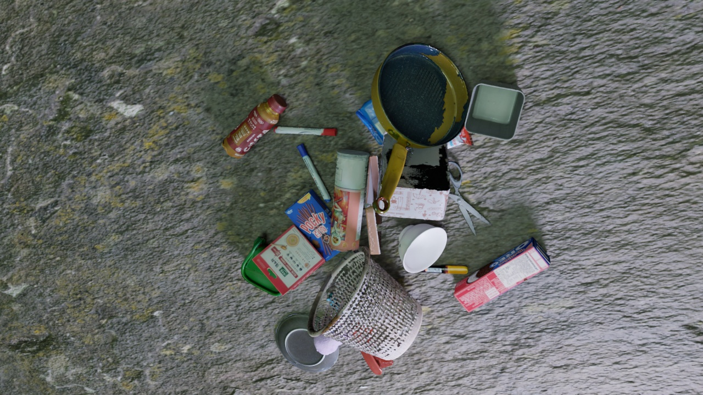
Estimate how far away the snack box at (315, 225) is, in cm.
117.8
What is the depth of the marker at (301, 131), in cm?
111.3
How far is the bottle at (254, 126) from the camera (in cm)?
112.1
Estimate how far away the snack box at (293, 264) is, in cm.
117.5
